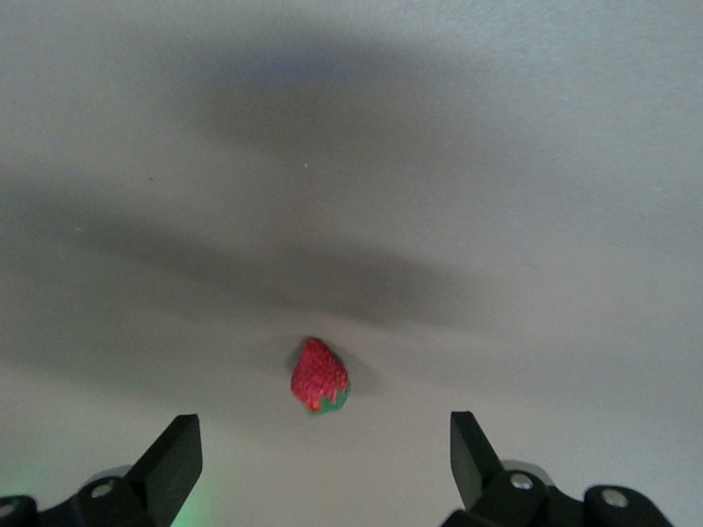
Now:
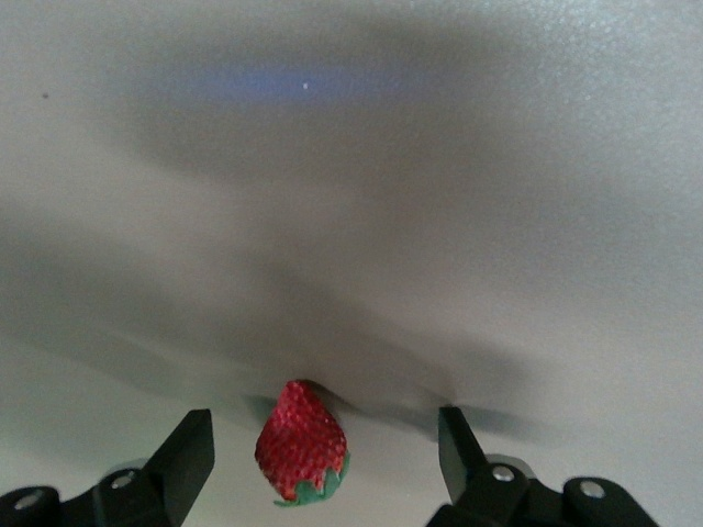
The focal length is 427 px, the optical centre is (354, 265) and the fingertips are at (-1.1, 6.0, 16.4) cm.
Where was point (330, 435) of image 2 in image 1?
[337, 369]
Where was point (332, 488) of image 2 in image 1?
[341, 401]
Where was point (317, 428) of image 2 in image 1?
[329, 366]
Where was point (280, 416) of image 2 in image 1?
[304, 361]
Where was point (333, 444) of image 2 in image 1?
[339, 374]
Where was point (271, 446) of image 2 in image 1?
[302, 379]
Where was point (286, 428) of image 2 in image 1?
[308, 368]
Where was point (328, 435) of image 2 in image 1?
[336, 369]
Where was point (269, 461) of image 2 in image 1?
[302, 389]
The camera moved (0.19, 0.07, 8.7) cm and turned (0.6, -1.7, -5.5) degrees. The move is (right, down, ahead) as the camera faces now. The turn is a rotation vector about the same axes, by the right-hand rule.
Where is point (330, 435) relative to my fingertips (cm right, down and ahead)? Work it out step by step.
In image 1: (337, 369)
Lens distortion: small
With the camera's turn undone = (337, 369) rotated by (-0.6, 1.7, 5.5) degrees = (340, 372)
Disparity in y = 372 - 435 = -63 px
Pixels from centre = 372 - 265 = 107 px
Depth = (focal length * move down - pixels from centre * move ahead) / disparity = (427 * 0.07 - 107 * 8.7) / (-63) = (29.89 - 930.9) / (-63) = -901.01 / (-63) = 14.3 cm
Right of the camera = (x - centre x) * depth / focal length = (330 - 354) * 14.3 / 427 = -0.8 cm
Down from the camera = (y - centre y) * depth / focal length = (435 - 265) * 14.3 / 427 = 5.7 cm
From the fingertips = (right, down, depth) - fingertips = (-0.8, 5.7, 14.3) - (-1.1, 6.0, 16.4) = (0.3, -0.3, -2.1) cm
Would the fingertips close on that exact spot? yes
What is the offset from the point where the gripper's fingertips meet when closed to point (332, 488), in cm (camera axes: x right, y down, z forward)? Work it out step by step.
In image 1: (341, 401)
Lens distortion: small
With the camera's turn undone = (341, 401) rotated by (-0.6, 1.7, 5.5) degrees = (340, 405)
Disparity in y = 405 - 488 = -83 px
Pixels from centre = 405 - 265 = 140 px
Depth = (focal length * move down - pixels from centre * move ahead) / disparity = (427 * 0.07 - 140 * 8.7) / (-83) = (29.89 - 1218) / (-83) = -1188.11 / (-83) = 14.3 cm
Right of the camera = (x - centre x) * depth / focal length = (332 - 354) * 14.3 / 427 = -0.7 cm
Down from the camera = (y - centre y) * depth / focal length = (488 - 265) * 14.3 / 427 = 7.5 cm
From the fingertips = (right, down, depth) - fingertips = (-0.7, 7.5, 14.3) - (-1.1, 6.0, 16.4) = (0.4, 1.5, -2.1) cm
Would the fingertips close on that exact spot? maybe
